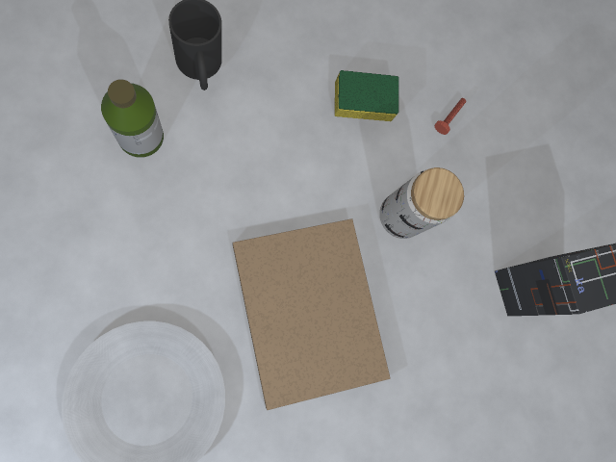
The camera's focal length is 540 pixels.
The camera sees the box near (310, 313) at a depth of 29.0 inches.
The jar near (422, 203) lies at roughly 25.8 inches from the camera.
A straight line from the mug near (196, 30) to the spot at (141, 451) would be 23.1 inches long.
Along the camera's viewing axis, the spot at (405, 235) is 30.1 inches out.
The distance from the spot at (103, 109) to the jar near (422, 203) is 16.0 inches.
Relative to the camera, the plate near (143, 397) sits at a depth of 27.7 inches.
